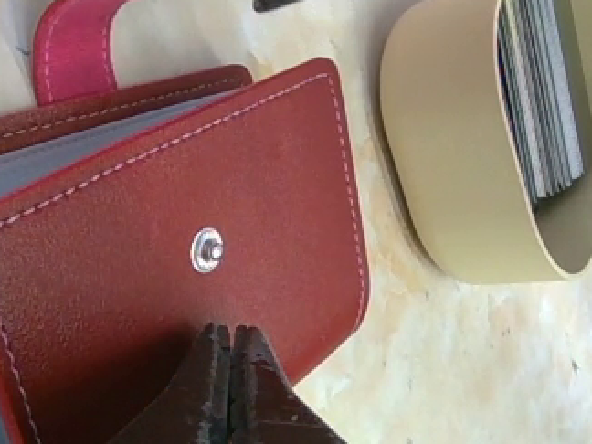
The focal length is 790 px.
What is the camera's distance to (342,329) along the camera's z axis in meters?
0.187

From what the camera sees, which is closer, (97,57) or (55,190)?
(55,190)

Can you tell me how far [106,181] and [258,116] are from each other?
42 millimetres

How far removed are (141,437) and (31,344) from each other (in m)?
0.033

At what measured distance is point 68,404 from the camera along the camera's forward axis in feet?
0.390

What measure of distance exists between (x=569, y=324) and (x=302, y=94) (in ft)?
0.848

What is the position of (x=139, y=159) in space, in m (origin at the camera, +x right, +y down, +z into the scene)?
(-0.027, -0.010, 0.132)

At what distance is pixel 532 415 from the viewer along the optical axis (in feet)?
1.106

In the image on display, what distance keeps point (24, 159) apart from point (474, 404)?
0.692ft

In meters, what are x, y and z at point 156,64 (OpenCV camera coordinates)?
(-0.033, -0.037, 0.183)

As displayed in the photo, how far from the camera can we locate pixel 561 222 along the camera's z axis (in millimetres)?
315

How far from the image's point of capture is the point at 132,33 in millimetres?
179

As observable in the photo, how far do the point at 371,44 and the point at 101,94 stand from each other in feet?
0.406

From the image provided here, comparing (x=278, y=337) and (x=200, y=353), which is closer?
(x=200, y=353)

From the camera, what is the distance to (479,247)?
0.254m

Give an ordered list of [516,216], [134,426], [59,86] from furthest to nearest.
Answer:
[516,216]
[59,86]
[134,426]

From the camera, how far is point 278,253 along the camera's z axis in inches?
6.52

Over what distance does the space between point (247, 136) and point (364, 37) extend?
118mm

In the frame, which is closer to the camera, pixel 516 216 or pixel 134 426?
pixel 134 426

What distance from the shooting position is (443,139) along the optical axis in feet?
0.795

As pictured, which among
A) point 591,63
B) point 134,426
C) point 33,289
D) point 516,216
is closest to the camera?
point 134,426

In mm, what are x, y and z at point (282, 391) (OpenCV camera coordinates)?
(-2, 23, 108)

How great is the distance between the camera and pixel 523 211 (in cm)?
23.6
